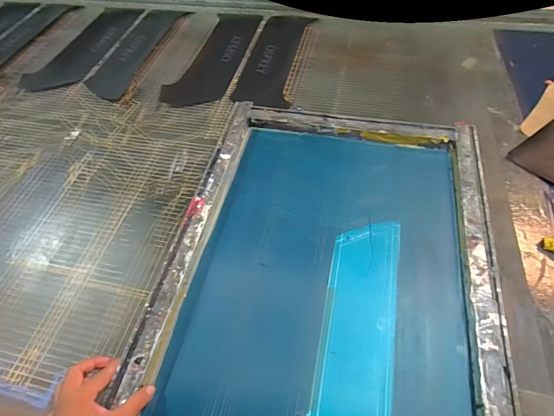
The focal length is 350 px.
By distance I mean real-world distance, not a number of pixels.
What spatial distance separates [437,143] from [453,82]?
9.07 inches

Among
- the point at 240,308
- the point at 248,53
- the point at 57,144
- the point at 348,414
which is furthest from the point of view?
the point at 248,53

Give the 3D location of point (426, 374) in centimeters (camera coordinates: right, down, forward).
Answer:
(19.9, 22.2, 46.1)

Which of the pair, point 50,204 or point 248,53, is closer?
point 50,204

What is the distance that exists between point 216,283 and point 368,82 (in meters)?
0.589

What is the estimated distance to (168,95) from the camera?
2.761 ft

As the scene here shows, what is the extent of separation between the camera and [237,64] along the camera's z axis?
2.981ft

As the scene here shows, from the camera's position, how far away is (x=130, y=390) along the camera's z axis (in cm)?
44.7

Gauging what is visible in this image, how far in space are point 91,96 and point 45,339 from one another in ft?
1.967

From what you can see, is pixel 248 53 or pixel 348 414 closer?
pixel 348 414

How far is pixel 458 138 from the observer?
0.665m

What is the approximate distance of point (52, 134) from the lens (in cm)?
78.7

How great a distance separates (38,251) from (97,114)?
36.9 cm

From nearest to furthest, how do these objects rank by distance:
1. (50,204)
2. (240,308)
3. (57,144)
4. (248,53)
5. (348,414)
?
(348,414) → (240,308) → (50,204) → (57,144) → (248,53)

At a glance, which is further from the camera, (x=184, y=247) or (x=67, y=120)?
(x=67, y=120)

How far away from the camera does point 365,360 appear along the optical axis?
47.3 centimetres

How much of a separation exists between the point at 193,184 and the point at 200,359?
0.329m

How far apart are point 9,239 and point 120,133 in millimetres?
304

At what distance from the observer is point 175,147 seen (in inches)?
29.21

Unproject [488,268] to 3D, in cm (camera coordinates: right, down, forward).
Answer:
(31.0, 8.9, 50.8)

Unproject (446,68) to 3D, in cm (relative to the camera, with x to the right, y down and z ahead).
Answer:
(40.8, -33.6, 83.2)

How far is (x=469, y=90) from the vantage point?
0.783 m

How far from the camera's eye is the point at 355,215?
2.010 ft
